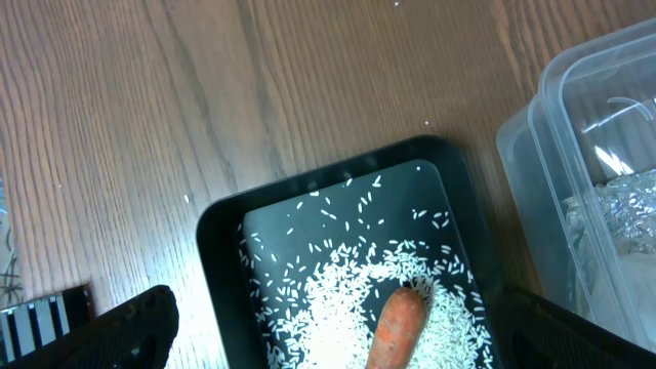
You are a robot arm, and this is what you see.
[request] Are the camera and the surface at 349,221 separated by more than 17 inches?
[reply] No
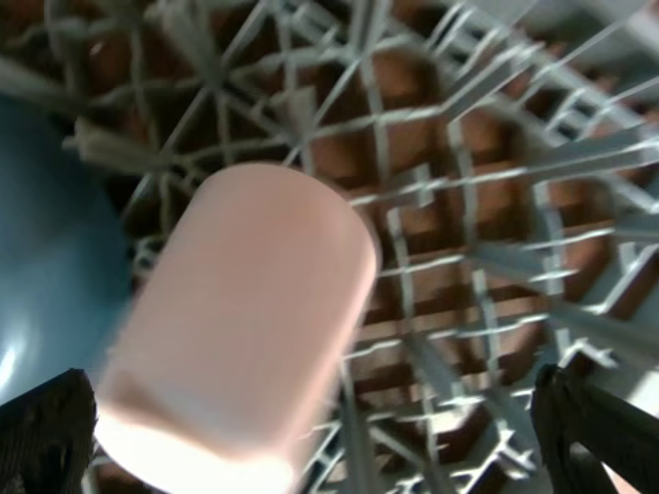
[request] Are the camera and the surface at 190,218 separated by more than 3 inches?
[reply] Yes
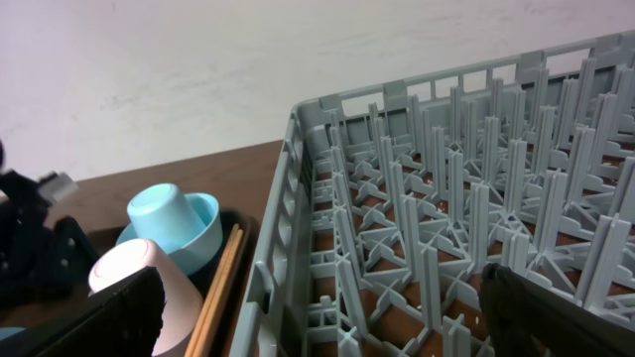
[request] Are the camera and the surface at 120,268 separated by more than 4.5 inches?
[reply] Yes
